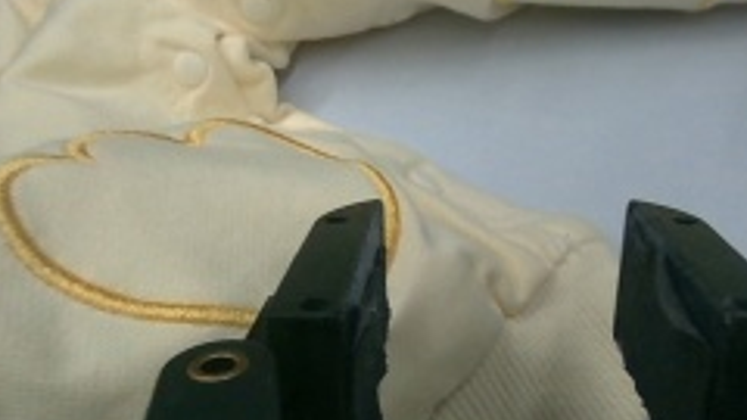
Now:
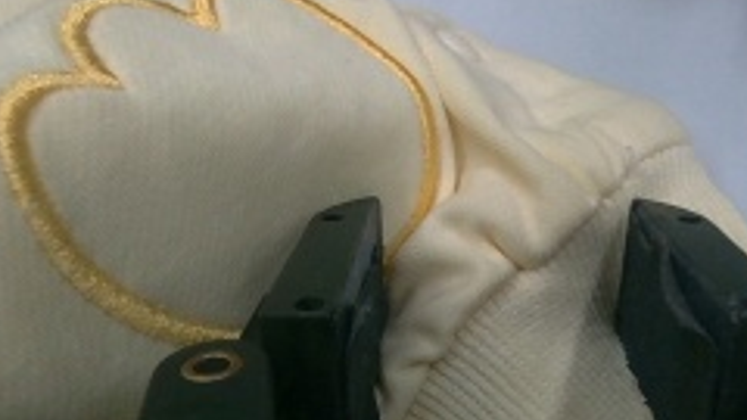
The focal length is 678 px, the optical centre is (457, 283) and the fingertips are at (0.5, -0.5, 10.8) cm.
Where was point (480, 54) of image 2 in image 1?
[443, 188]
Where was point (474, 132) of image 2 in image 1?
[444, 224]
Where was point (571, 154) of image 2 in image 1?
[525, 238]
